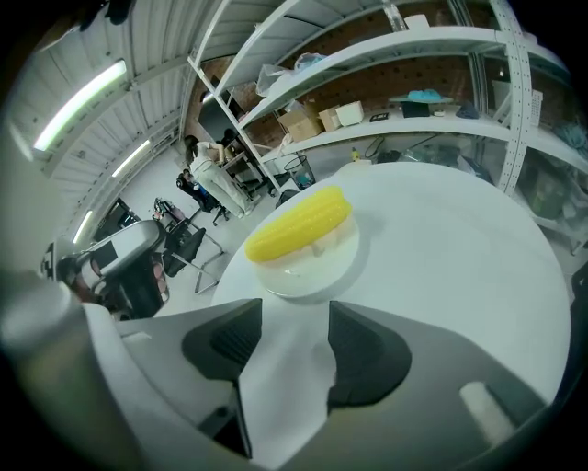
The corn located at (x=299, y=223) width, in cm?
4.7
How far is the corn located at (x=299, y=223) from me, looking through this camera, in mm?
150
